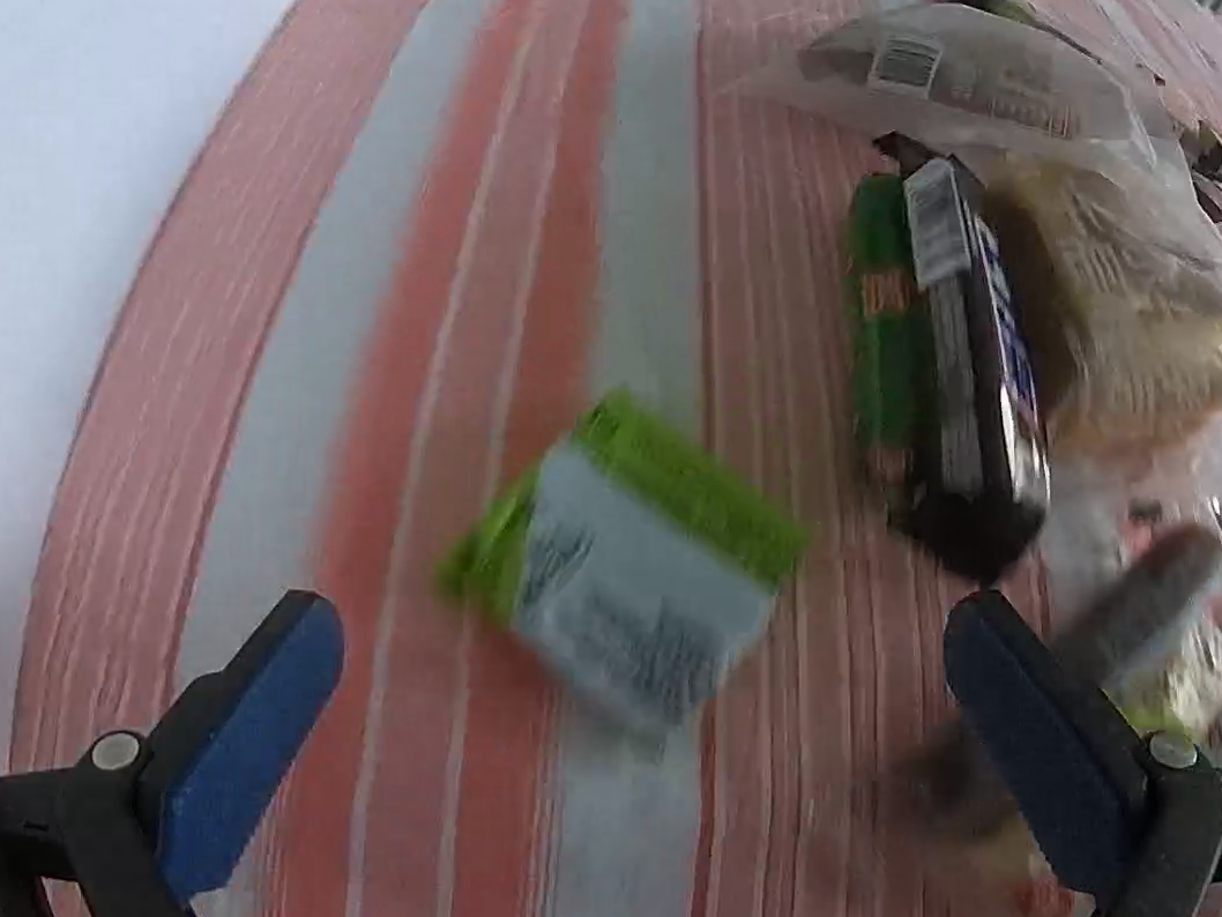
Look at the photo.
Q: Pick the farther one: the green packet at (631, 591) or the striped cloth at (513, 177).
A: the striped cloth
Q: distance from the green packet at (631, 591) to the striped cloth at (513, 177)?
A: 132 millimetres
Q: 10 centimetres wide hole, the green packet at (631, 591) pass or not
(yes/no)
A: yes
